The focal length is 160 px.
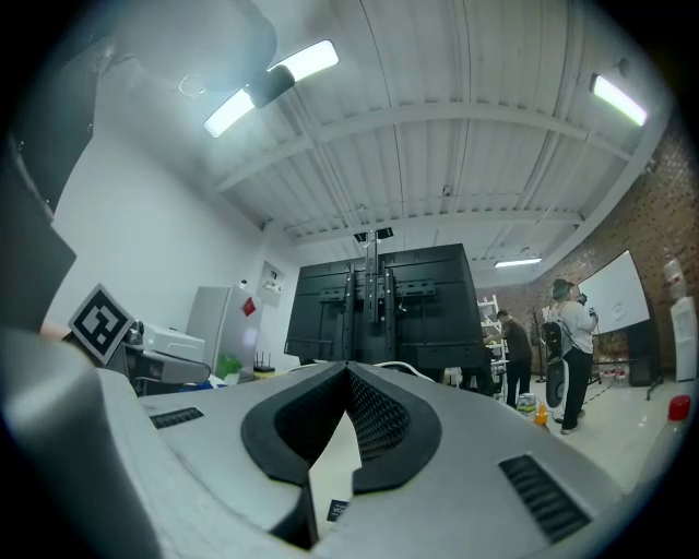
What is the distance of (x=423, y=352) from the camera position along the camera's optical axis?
72.5 cm

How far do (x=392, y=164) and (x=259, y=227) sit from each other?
7.021 feet

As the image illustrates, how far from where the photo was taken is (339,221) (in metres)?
2.567

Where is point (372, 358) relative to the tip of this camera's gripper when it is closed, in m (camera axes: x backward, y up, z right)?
(-0.682, -0.351, 0.128)

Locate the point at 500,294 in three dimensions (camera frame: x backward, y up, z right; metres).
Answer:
(-3.334, -0.377, 3.868)

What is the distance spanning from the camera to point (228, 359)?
2.786 feet

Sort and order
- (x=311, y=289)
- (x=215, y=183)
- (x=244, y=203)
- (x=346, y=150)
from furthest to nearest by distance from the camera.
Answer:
1. (x=244, y=203)
2. (x=215, y=183)
3. (x=346, y=150)
4. (x=311, y=289)

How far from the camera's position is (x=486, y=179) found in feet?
5.100

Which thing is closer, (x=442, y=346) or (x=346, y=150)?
(x=442, y=346)

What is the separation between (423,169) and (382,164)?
1.597 ft

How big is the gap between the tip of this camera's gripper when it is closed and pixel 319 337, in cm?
96.5

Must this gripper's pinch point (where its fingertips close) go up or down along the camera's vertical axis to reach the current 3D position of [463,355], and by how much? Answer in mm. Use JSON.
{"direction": "down", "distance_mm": 304}

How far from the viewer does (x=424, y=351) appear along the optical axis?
72.5cm

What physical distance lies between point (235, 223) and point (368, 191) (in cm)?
188.6

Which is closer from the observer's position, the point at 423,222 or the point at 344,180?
the point at 344,180

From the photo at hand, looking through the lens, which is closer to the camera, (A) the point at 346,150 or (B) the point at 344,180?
(A) the point at 346,150

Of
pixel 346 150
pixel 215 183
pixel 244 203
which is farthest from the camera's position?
pixel 244 203

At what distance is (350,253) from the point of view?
11.322 ft

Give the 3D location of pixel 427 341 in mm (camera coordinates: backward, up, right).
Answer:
(-750, -308, 390)

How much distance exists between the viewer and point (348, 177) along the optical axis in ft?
6.022

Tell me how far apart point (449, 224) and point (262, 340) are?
3.180m

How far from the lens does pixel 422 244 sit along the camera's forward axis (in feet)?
9.849

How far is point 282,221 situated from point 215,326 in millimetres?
1980

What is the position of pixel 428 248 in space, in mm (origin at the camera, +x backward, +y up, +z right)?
(-984, 199, 506)

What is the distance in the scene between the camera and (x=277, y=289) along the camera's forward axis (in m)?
2.447

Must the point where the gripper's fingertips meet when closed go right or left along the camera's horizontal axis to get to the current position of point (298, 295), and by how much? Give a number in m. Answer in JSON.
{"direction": "left", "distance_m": 0.385}

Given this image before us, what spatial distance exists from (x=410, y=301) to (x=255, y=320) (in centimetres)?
152.8
